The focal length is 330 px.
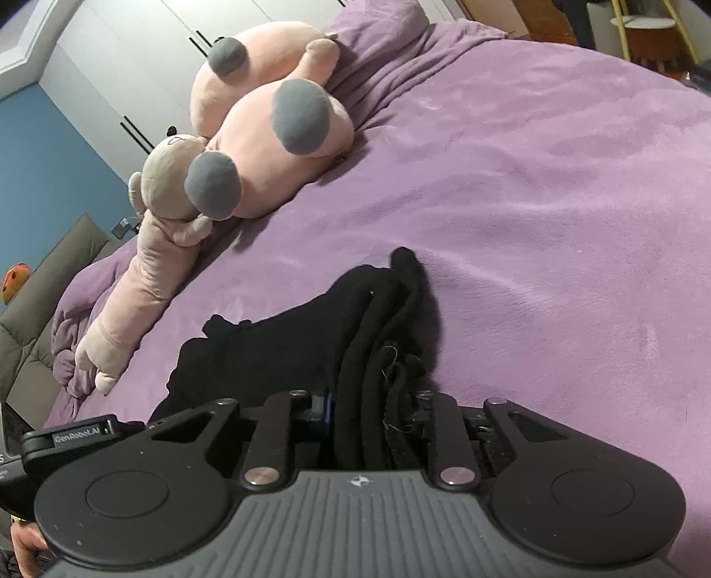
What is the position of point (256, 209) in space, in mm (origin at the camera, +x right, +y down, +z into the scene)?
(-169, -146, 500)

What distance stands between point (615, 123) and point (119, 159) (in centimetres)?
274.0

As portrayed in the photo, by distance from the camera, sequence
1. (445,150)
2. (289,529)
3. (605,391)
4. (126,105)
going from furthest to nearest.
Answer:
1. (126,105)
2. (445,150)
3. (605,391)
4. (289,529)

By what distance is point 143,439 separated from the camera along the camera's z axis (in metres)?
0.060

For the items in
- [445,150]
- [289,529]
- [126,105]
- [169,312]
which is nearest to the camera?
[289,529]

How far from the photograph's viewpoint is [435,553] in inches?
1.47

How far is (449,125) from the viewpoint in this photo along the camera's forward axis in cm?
31.7

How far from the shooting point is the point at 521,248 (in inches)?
6.30

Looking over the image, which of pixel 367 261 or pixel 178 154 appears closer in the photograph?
pixel 367 261

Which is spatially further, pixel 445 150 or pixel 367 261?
pixel 445 150

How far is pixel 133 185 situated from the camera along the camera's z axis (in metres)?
0.510

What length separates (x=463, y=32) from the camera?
1.912 feet

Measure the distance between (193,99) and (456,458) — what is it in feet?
2.349

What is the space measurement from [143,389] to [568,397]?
1.745 feet

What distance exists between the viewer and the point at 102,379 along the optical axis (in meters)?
0.598

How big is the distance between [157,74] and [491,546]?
2.421 metres

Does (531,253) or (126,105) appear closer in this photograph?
(531,253)

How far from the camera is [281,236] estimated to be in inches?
15.82

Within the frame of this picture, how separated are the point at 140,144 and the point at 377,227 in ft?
7.871

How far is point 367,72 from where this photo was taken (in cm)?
58.8

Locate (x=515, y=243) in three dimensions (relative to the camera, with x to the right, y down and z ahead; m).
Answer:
(0.083, -0.031, 0.164)

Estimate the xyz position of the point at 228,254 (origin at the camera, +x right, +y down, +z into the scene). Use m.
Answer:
(-0.227, -0.080, 0.532)

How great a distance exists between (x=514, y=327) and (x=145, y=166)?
639 mm
